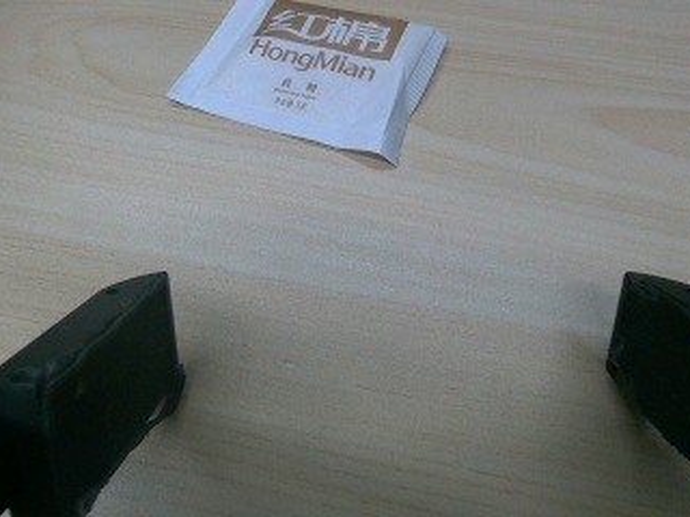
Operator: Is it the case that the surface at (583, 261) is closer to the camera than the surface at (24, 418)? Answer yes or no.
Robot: no
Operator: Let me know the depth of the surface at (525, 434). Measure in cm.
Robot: 9.2 cm
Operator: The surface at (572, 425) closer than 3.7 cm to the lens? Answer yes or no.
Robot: no
